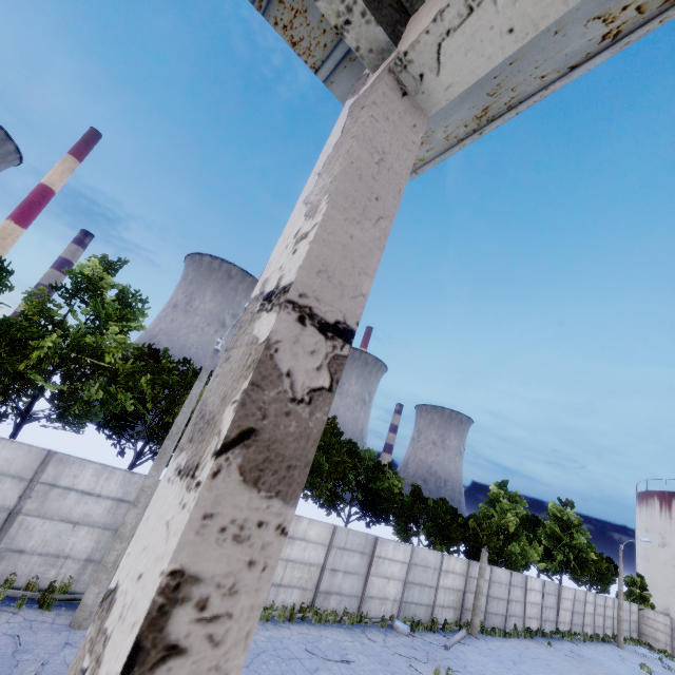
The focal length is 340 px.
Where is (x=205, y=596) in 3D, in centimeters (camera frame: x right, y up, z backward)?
(-33, -65, -84)

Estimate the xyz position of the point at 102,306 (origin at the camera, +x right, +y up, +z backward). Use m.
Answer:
(-9.94, 1.32, -14.30)

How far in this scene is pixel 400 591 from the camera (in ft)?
61.1

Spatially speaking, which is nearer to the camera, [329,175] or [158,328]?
[329,175]

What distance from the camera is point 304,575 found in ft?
50.3

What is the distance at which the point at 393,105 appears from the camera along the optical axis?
1.52m

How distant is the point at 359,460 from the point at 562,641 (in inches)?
861

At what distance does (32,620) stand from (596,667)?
33.2 metres

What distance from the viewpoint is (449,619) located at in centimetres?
2078

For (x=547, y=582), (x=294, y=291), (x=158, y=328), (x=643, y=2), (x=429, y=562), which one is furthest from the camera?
(x=158, y=328)

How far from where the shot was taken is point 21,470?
1020 cm

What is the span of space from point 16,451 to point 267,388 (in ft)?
44.6

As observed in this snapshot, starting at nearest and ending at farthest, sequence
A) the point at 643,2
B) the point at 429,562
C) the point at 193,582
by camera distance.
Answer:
1. the point at 193,582
2. the point at 643,2
3. the point at 429,562

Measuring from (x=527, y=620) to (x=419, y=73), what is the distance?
120ft

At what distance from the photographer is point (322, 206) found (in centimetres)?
126

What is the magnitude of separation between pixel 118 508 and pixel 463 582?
21.4 metres

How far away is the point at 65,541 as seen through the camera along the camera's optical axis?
1062 cm

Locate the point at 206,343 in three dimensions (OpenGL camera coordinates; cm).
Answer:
(-3035, -134, -7800)

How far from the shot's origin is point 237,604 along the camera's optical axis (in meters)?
0.89

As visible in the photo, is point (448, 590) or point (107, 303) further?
point (448, 590)

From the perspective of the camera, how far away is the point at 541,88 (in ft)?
5.78

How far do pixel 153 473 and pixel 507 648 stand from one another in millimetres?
23897

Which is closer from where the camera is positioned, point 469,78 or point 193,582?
point 193,582
